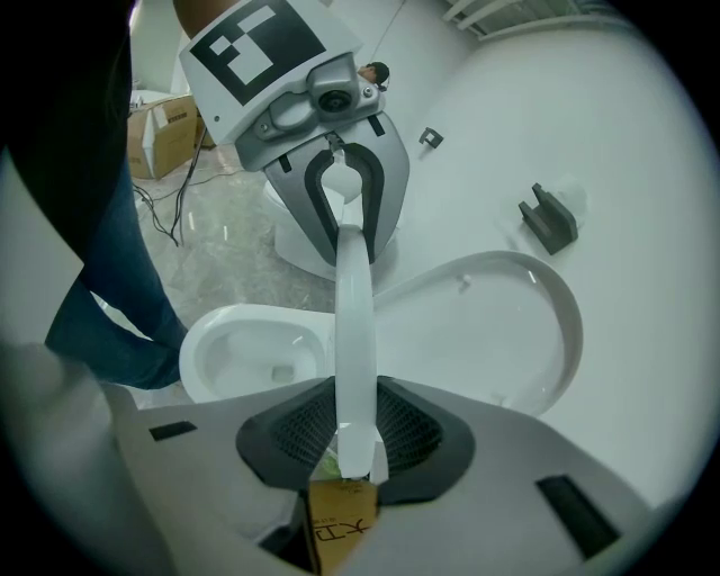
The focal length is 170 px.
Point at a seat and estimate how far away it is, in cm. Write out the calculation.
Location: (352, 325)
Opposite edges: (335, 339), (375, 337)
Apparent size = √((375 - 335)² + (339 - 337)²) = 40 px
Physical size ≈ 2.4 cm
Depth = focal length · physical size / apparent size = 170 · 2.4 / 40 = 10.2 cm
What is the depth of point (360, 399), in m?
0.091
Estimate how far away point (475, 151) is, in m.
0.626
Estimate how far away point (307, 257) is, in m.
1.014
